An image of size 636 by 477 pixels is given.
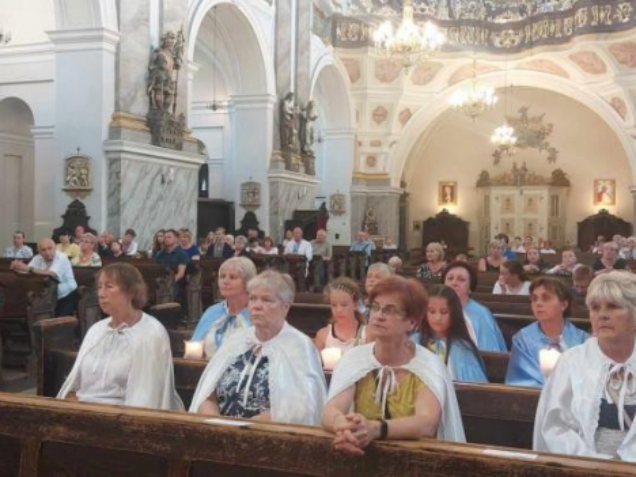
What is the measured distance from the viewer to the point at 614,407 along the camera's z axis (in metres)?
2.91

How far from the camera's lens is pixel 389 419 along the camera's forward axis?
274cm

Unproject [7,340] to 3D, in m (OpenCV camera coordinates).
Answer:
(-3.28, 1.08, 8.59)

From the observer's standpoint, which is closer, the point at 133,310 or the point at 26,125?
the point at 133,310

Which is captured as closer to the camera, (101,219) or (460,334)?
(460,334)

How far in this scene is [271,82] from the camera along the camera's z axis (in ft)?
64.1

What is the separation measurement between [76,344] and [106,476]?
19.8ft

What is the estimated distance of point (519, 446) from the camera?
11.8 feet

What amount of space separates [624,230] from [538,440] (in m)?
27.9

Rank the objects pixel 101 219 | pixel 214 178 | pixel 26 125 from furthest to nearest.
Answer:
pixel 214 178 → pixel 26 125 → pixel 101 219

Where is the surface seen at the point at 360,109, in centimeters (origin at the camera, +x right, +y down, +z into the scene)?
(142, -428, 2674)

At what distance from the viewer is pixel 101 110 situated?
13774 millimetres

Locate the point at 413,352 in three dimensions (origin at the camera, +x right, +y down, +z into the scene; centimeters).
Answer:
(35, 41, 290)

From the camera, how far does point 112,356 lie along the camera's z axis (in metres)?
3.76

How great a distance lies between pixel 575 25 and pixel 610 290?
74.5 feet

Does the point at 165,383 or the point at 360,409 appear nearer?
the point at 360,409

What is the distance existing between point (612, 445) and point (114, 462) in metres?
1.76

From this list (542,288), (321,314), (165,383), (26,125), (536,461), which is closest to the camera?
(536,461)

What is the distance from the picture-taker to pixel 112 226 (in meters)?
14.0

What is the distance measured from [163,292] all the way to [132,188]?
4929 millimetres

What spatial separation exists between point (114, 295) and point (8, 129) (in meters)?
15.4

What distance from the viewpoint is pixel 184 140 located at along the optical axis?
15801mm

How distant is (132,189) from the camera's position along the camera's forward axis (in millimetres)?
14188
